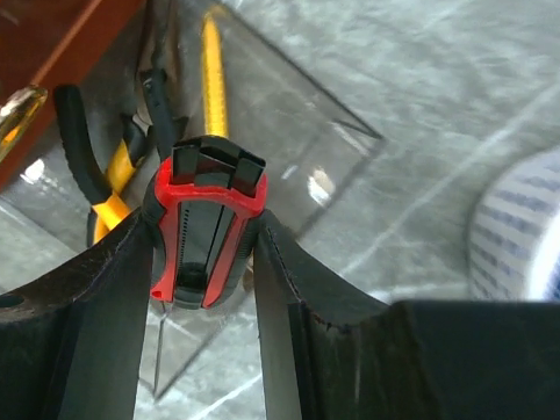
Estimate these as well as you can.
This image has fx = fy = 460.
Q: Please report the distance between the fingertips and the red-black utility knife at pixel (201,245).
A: Roughly 13 mm.
